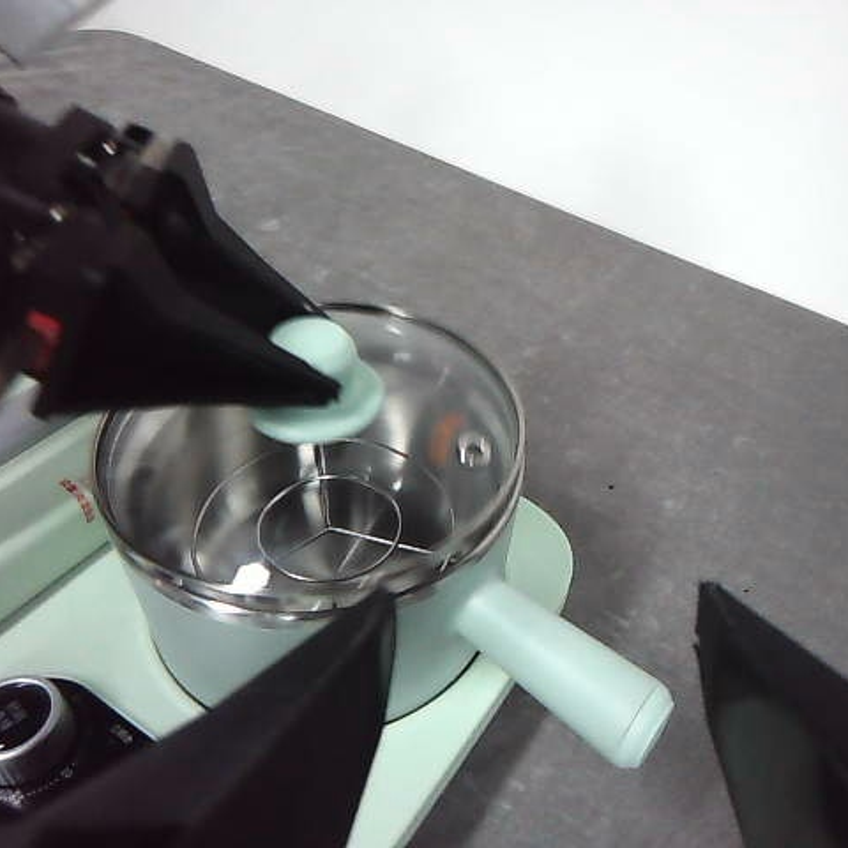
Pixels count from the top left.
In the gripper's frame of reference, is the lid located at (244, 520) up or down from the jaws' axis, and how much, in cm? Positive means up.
-8.7
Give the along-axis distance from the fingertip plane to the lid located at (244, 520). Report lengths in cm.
19.2
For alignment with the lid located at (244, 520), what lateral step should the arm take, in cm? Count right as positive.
-12.5
